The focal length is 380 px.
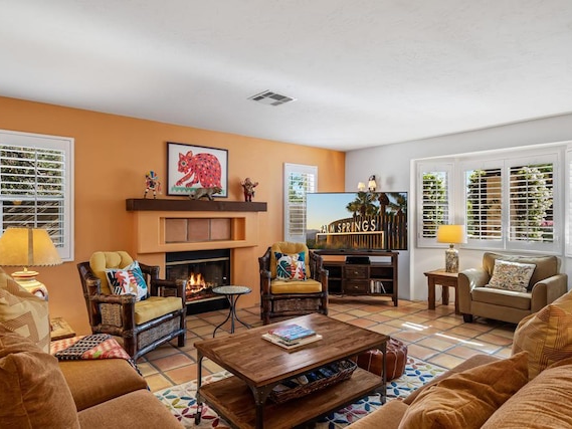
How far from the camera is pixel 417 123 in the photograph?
4721 mm

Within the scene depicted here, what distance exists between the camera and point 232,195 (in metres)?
5.37

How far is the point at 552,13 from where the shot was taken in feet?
7.06

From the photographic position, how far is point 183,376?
3.16 meters

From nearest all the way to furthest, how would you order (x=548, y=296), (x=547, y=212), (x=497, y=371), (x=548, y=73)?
(x=497, y=371)
(x=548, y=73)
(x=548, y=296)
(x=547, y=212)

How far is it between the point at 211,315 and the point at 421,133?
3831 millimetres

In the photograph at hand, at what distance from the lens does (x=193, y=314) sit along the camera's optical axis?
16.5 ft

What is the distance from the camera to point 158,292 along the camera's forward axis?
4064mm

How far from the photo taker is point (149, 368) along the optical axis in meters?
3.34

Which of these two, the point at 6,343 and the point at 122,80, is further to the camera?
the point at 122,80

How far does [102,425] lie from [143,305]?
198cm

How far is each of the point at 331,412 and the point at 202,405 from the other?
0.89 m

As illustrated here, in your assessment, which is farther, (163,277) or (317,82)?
(163,277)

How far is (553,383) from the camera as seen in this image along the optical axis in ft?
3.28

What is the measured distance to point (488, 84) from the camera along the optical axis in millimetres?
3329

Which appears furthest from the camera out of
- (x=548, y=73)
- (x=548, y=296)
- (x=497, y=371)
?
(x=548, y=296)

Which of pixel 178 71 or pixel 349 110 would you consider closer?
pixel 178 71

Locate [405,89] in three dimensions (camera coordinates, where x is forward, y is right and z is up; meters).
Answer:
(3.49, 1.11, 1.16)

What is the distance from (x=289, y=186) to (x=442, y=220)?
2422 mm

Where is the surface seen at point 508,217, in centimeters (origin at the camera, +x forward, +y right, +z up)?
(516, 307, -4)

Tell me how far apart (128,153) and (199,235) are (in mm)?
1347

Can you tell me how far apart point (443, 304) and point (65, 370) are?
495cm

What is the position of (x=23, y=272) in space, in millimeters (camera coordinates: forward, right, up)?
(3176, -2169, -482)
